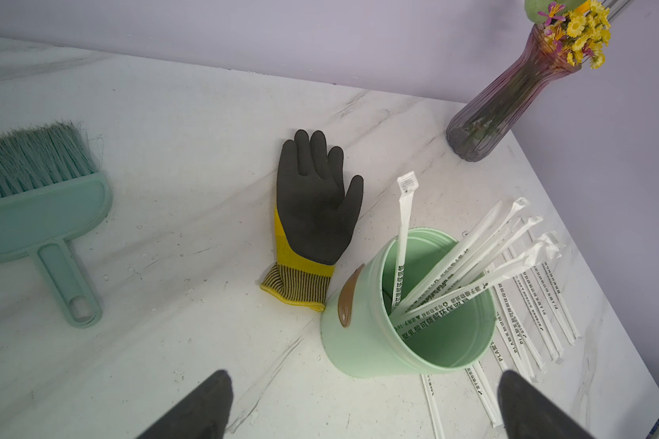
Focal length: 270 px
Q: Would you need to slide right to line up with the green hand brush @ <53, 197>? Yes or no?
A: No
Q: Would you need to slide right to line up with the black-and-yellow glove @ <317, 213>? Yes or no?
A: No
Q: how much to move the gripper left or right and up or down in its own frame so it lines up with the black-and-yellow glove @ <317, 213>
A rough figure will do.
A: You'd move 7 cm left and 5 cm down.
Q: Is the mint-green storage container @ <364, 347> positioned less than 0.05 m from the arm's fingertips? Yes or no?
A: No
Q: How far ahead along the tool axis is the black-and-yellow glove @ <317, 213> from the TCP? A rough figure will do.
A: Close to 26 cm.
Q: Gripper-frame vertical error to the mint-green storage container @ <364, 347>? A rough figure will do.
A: Shift 9 cm down.
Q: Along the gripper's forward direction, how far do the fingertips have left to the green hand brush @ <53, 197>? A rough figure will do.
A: Around 17 cm to go.
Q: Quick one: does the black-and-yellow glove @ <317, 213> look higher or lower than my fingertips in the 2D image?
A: In the 2D image, the black-and-yellow glove @ <317, 213> appears higher than the fingertips.
